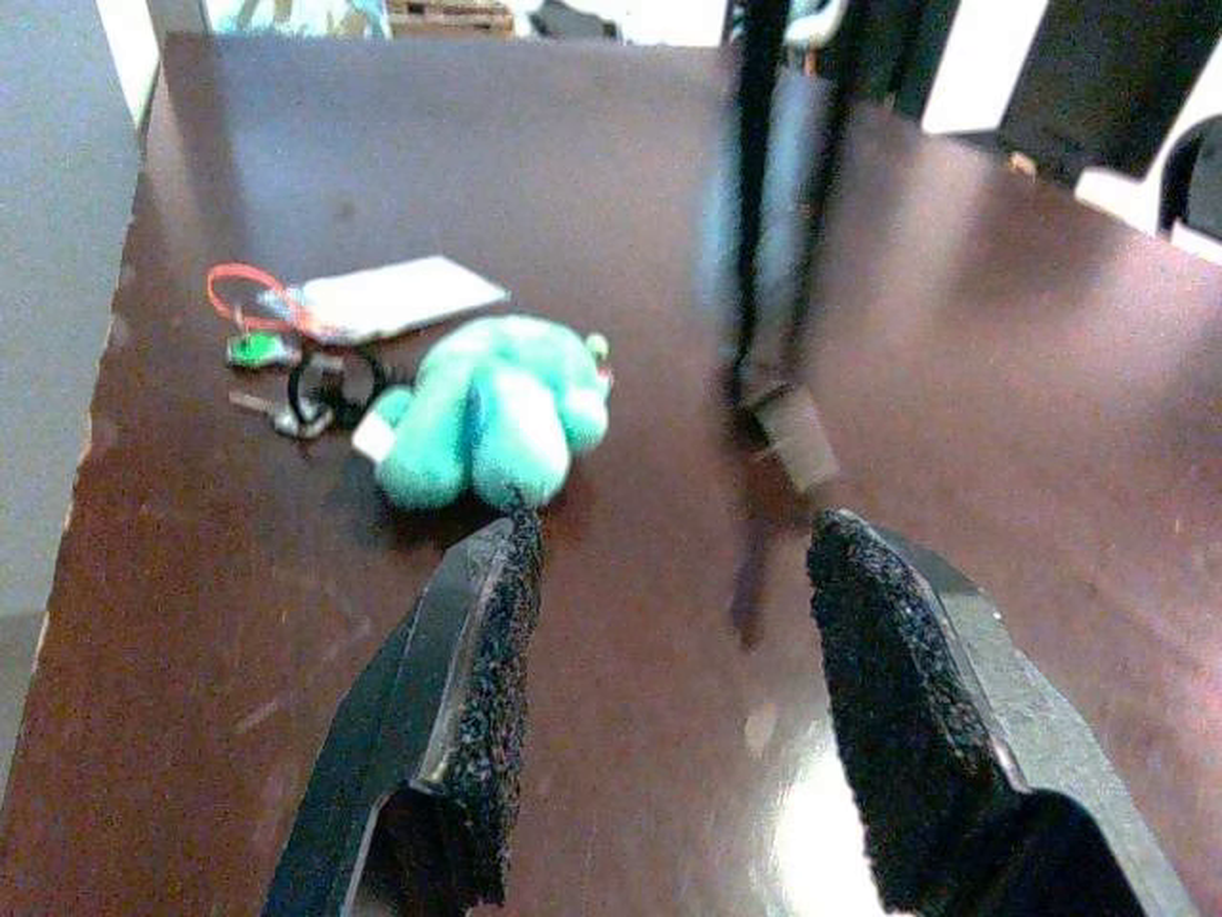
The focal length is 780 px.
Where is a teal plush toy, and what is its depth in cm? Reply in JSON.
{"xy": [506, 402], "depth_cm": 25.5}
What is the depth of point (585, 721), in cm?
20.6
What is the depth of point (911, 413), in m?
0.341
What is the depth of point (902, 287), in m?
0.451
